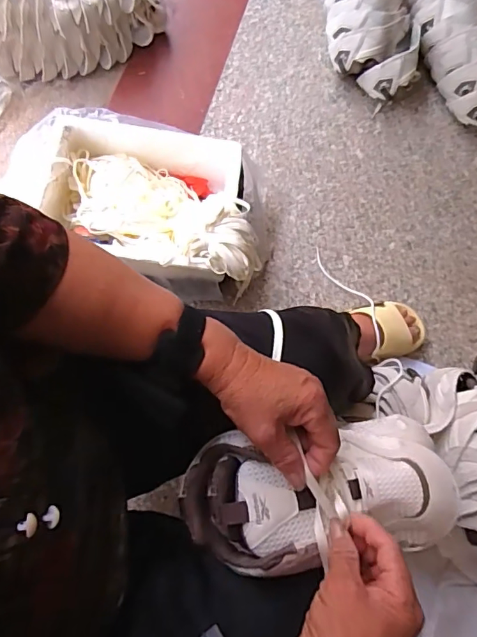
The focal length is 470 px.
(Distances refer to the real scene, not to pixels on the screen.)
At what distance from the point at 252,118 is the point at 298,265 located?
0.36 meters

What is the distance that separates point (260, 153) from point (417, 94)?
0.42 meters

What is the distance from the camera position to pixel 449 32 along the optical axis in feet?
3.26

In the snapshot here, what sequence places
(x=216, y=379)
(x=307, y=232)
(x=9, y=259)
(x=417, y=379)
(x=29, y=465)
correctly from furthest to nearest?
(x=307, y=232) > (x=417, y=379) > (x=216, y=379) > (x=9, y=259) > (x=29, y=465)

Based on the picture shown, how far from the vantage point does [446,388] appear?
31.12 inches

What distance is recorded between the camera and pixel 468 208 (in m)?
1.03

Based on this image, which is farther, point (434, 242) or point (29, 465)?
point (434, 242)

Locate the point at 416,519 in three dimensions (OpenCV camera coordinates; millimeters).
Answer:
(143, 157, 416)

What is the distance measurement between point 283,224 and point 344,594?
2.420 ft

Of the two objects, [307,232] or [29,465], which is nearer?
[29,465]

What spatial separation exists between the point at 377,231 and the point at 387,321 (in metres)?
0.23

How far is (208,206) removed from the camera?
0.83 m

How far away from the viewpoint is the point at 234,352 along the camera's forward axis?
1.252 feet

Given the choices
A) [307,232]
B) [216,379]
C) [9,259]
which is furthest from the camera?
[307,232]

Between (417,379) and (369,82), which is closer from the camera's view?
(417,379)

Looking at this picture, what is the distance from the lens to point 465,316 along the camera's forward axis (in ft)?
3.17

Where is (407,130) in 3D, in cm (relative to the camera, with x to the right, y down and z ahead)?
(38.5, -44.6, 105.5)

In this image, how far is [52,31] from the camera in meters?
0.91

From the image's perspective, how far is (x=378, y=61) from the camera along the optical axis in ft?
3.18

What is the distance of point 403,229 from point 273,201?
281 mm

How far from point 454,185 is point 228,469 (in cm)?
88.5

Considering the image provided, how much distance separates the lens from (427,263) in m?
0.99

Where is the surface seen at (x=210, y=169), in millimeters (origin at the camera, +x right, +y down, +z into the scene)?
(-58, -300, 881)
